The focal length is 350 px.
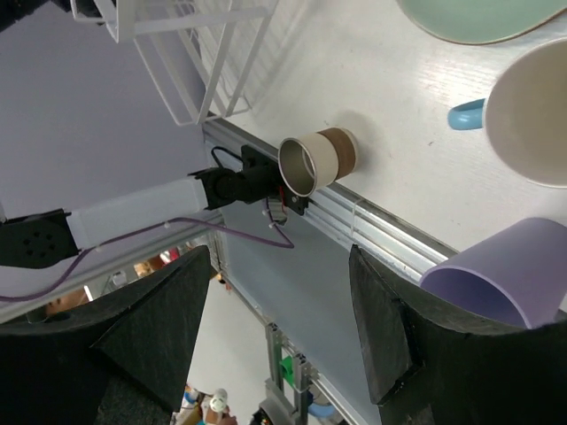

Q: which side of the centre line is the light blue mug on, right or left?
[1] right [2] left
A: [1]
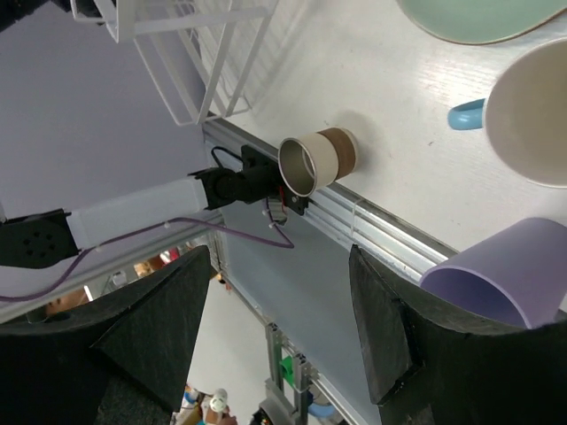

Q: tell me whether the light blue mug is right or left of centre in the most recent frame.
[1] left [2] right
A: [2]
